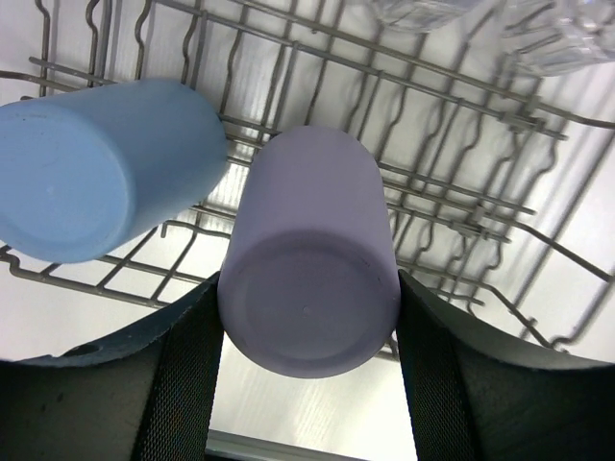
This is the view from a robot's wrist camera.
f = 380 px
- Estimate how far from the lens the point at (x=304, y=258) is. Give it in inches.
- About 4.5 in.
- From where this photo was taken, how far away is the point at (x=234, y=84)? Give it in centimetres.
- About 25.1 cm.
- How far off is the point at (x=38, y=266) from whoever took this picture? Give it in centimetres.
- About 29.8 cm.
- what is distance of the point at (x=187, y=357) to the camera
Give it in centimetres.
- About 9.6 cm.
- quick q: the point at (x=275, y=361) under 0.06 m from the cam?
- No.
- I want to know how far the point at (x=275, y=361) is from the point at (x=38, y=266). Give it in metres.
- About 0.266 m.
